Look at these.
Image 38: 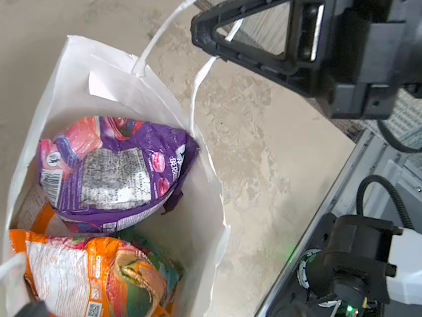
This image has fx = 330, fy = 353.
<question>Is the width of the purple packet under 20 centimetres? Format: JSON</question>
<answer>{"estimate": true}</answer>
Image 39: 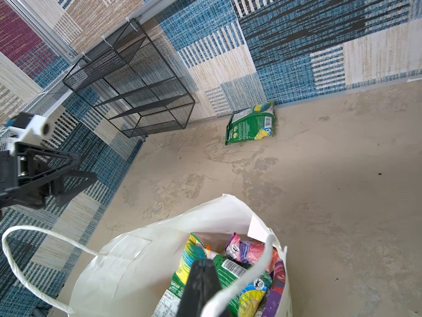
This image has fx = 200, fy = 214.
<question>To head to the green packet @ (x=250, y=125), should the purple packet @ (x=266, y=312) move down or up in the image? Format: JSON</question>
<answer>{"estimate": "up"}</answer>
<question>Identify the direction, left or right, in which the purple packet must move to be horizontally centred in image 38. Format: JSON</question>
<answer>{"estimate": "right"}</answer>
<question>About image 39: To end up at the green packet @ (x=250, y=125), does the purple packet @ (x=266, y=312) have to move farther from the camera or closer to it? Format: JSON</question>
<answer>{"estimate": "farther"}</answer>
